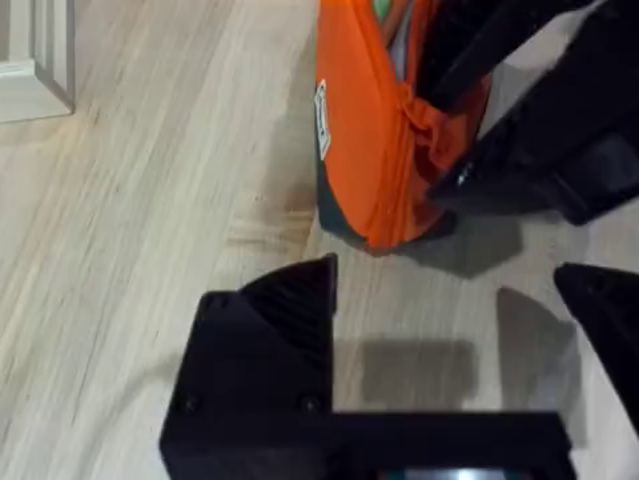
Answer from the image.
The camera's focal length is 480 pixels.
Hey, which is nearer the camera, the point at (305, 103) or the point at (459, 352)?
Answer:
the point at (459, 352)
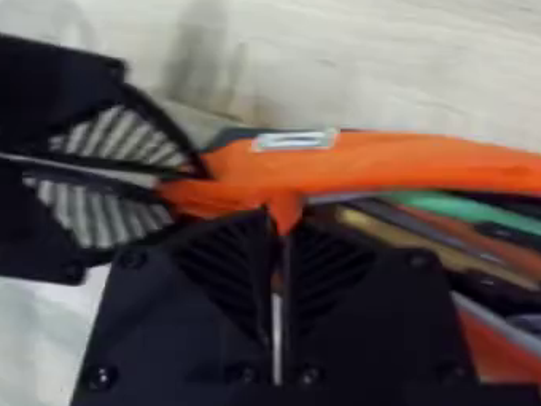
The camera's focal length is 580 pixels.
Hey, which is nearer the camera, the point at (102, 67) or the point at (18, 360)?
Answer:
the point at (102, 67)
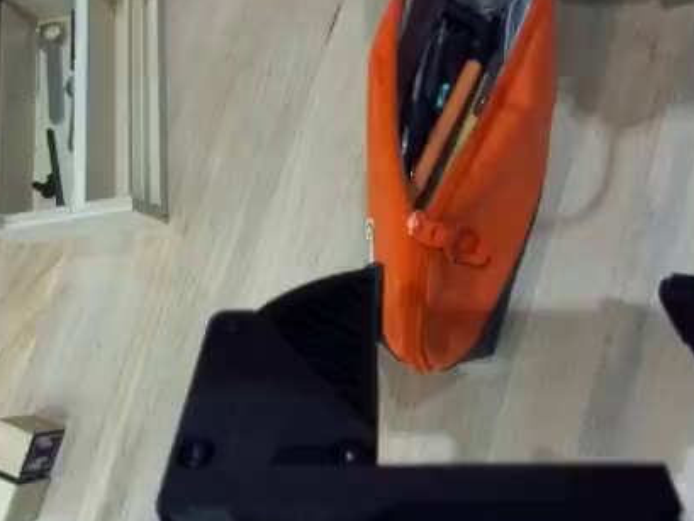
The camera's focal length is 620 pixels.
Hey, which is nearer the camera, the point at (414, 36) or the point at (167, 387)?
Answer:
the point at (414, 36)
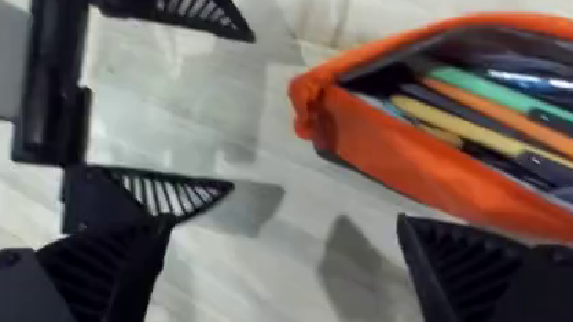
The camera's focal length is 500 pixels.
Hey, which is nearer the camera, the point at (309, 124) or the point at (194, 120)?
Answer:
the point at (309, 124)
